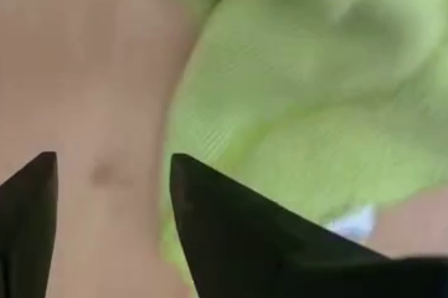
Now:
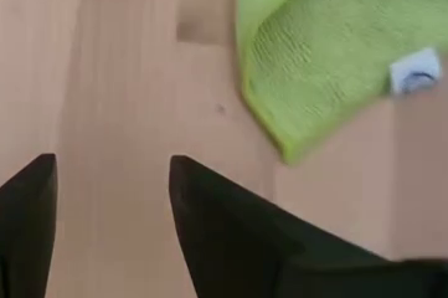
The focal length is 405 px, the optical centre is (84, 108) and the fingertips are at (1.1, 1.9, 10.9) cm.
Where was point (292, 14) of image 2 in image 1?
[242, 158]
